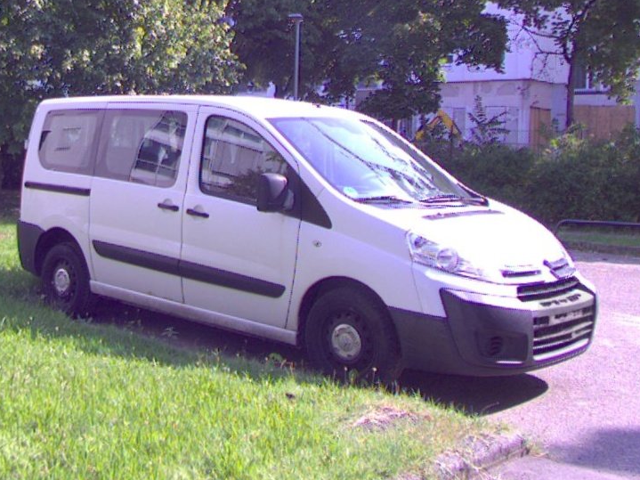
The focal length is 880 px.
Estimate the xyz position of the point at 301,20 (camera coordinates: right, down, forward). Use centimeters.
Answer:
(-41, -495, 2096)

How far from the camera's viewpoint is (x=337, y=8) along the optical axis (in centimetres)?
2325

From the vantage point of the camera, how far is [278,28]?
70.9ft

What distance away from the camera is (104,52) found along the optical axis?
16315mm

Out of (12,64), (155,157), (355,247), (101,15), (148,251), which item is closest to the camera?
(355,247)

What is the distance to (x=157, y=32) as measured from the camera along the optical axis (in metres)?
14.6

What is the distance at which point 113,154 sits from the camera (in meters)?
7.43

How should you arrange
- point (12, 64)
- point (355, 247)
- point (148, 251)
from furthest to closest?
point (12, 64) > point (148, 251) > point (355, 247)

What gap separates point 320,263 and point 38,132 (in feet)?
11.2

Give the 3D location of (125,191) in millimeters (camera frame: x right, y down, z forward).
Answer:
(-1563, -358, 7060)

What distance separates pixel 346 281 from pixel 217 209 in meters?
1.03

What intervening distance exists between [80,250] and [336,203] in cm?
273

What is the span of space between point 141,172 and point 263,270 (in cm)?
169

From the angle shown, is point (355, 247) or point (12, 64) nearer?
point (355, 247)

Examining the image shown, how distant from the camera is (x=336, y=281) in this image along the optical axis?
6.20 meters

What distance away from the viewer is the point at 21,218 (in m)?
7.96

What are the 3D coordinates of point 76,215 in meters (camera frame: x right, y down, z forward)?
(-2.07, -0.18, 7.45)

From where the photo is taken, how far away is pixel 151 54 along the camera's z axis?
14620mm

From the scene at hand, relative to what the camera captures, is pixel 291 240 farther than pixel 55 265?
No

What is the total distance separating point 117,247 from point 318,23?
60.7 feet

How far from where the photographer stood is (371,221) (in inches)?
226

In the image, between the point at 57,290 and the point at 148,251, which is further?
the point at 57,290

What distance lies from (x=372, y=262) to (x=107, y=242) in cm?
253
